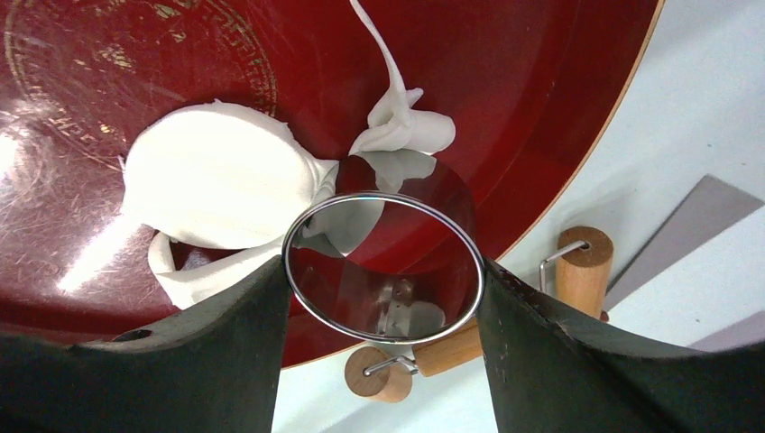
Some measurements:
> How much reach is still needed along the approach axis to get level with the wooden rolling pin at pixel 583,266?
Approx. 34 millimetres.
> Does reaching the wooden rolling pin at pixel 583,266 mean moving the hand left or right?
Right.
